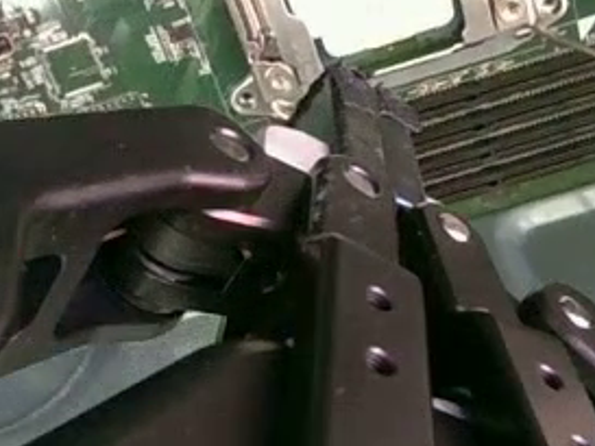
Question: If you stretched a string from the spot at (216, 122) straight to the cpu cover at (256, 11), how long would it be?
Answer: 136 mm

Question: The spot at (288, 303) to the spot at (216, 151), how far?
Answer: 23 mm

Question: Camera distance of the spot at (593, 183)?
Answer: 278 mm

Question: Depth to the cpu cover at (256, 11), please.
Answer: 241 mm

Question: Depth estimate for the spot at (288, 303), please.
Answer: 98 mm

Question: is the spot at (395, 55) further away than 140 mm from cam
Answer yes or no.
Answer: yes

Question: The spot at (408, 133) vs the spot at (345, 342): how much deeper into the scene is the first?
Answer: 70 mm

